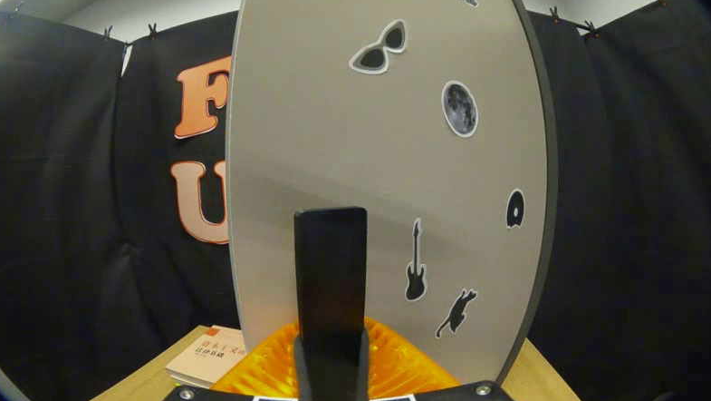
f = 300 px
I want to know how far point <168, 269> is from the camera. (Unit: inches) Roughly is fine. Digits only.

32

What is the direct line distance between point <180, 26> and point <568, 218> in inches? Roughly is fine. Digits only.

61

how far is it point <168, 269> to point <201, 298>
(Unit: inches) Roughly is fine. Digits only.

6

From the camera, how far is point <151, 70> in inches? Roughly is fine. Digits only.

31

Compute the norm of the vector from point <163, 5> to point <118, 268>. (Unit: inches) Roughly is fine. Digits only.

52

